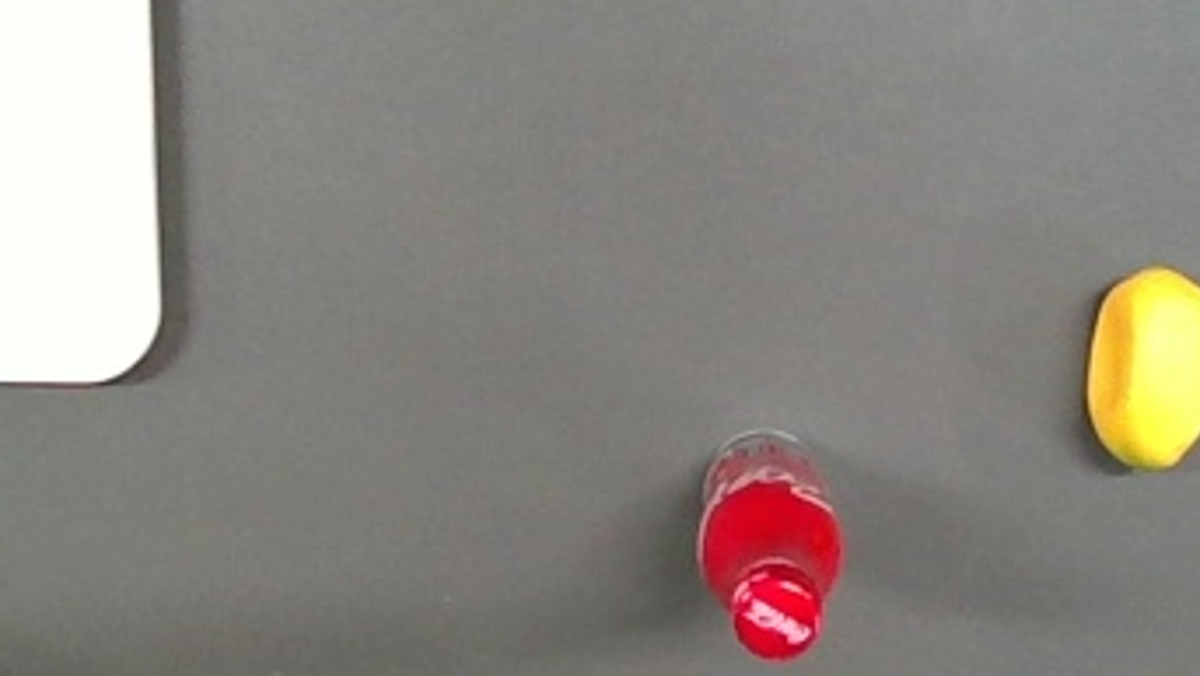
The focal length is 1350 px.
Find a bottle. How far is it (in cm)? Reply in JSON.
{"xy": [767, 548], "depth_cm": 43.2}
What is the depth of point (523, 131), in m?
0.58
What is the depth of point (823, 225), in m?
0.58
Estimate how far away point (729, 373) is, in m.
0.59
